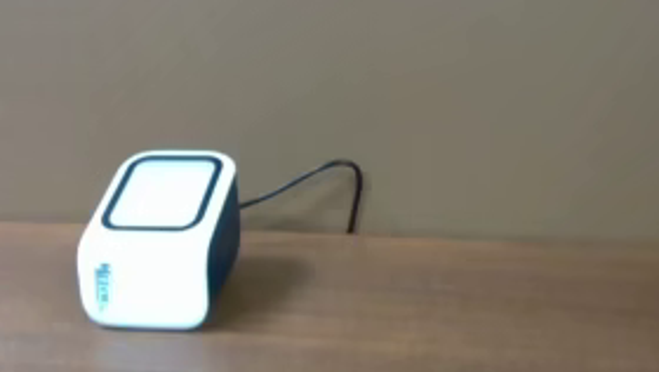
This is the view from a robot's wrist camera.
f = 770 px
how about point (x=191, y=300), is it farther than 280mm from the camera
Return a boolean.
true

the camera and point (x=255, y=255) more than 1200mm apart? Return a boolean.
false

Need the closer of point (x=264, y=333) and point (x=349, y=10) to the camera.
point (x=264, y=333)

